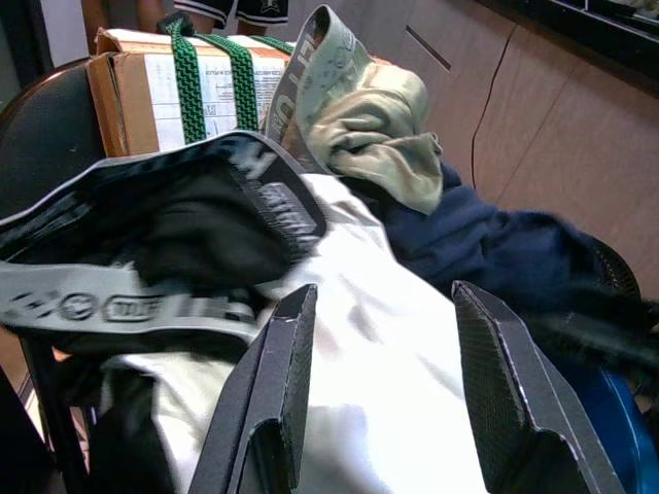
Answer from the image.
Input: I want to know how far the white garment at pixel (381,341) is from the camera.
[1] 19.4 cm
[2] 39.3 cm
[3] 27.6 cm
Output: 1
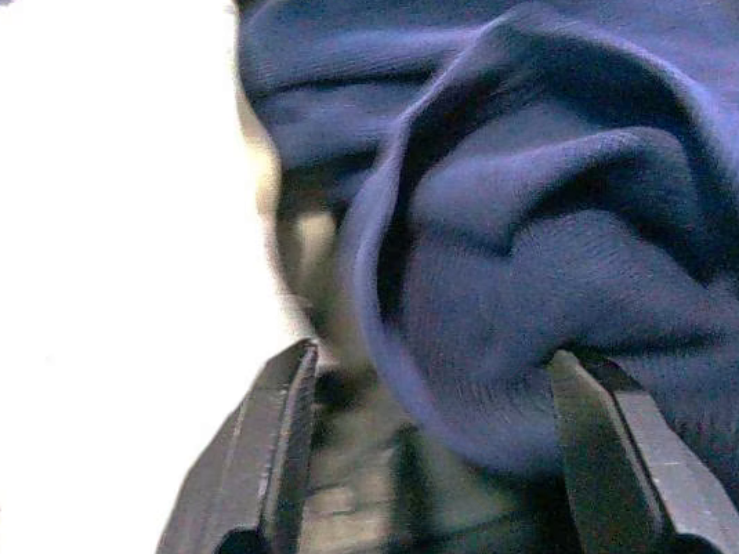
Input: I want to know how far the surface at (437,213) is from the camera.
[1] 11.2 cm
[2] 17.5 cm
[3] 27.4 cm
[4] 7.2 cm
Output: 1
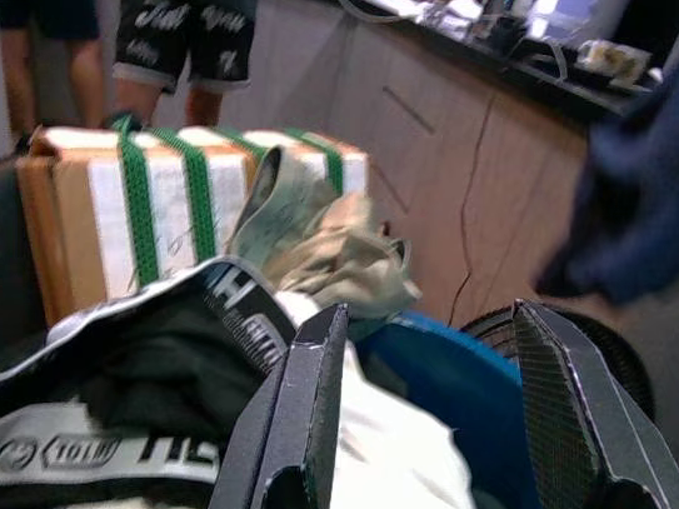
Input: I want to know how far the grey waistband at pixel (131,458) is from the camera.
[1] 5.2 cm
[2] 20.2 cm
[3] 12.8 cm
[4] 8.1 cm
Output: 2
